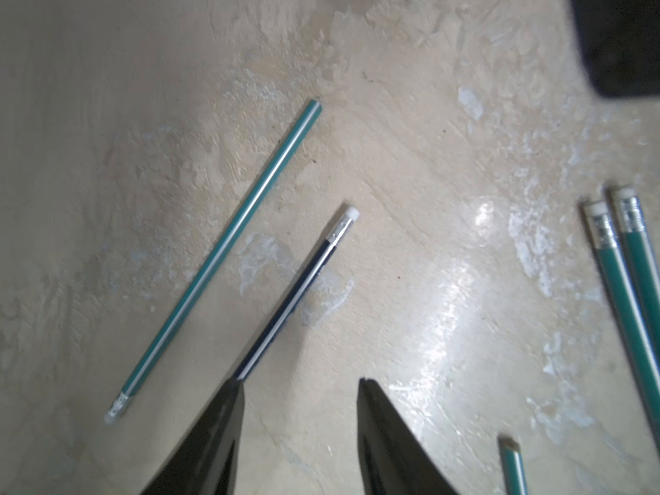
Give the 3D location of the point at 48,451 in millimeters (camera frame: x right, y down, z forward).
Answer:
(-145, 99, 130)

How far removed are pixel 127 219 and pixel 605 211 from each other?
225 millimetres

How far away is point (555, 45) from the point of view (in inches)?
5.29

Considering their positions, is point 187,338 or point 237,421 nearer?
point 237,421

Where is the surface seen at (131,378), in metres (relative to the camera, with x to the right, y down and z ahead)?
(-0.099, 0.061, 0.130)

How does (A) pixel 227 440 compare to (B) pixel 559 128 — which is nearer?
(A) pixel 227 440

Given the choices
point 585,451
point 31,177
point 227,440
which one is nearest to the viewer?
point 227,440

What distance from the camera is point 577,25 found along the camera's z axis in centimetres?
13.4

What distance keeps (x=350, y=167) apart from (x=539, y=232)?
9.2 cm

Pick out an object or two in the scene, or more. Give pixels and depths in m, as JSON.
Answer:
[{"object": "bench", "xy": [430, 149], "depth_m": 0.134}]

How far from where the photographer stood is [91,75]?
0.123 metres

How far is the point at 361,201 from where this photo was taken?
133 mm

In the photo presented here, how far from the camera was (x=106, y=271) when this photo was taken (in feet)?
0.420

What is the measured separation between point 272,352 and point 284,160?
8.6cm

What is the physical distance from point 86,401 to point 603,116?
27.8 cm

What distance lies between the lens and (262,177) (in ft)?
0.421

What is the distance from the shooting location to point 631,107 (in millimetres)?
137

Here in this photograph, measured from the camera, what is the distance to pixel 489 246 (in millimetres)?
137
